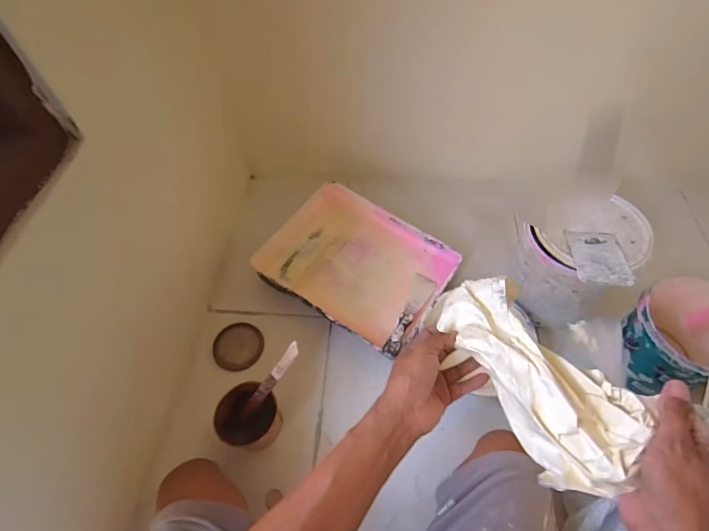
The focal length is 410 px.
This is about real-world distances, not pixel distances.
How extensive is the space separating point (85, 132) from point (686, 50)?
1.384 meters

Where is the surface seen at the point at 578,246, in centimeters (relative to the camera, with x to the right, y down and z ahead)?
(35.8, -3.1, 64.9)

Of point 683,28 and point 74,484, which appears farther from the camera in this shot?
point 683,28

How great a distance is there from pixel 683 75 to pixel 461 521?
1.257 meters

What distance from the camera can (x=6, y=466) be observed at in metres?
0.432

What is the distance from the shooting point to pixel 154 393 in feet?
2.235

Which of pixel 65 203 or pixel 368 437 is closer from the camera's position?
pixel 368 437

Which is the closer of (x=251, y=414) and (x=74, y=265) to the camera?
(x=74, y=265)

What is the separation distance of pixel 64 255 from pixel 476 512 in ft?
1.927

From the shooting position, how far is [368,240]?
35.91 inches

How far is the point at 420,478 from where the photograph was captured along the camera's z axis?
66.1 cm

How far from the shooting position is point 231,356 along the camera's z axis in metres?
0.784

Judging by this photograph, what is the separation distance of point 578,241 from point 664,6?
0.816 meters

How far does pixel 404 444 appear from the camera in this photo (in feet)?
1.176

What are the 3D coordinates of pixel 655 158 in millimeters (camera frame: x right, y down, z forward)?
(805, -286, 1084)

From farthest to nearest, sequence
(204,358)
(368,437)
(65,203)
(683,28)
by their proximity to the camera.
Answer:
(683,28) > (204,358) > (65,203) > (368,437)

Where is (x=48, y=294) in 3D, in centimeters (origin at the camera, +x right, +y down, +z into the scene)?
(-35.4, 3.3, 46.9)

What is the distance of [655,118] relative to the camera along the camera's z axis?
1.069 m

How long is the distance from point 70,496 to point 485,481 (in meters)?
0.531

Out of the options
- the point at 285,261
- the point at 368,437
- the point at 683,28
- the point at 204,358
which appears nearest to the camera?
the point at 368,437

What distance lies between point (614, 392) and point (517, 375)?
0.267ft

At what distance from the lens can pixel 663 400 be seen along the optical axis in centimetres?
33.3

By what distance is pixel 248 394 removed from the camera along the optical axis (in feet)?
2.227
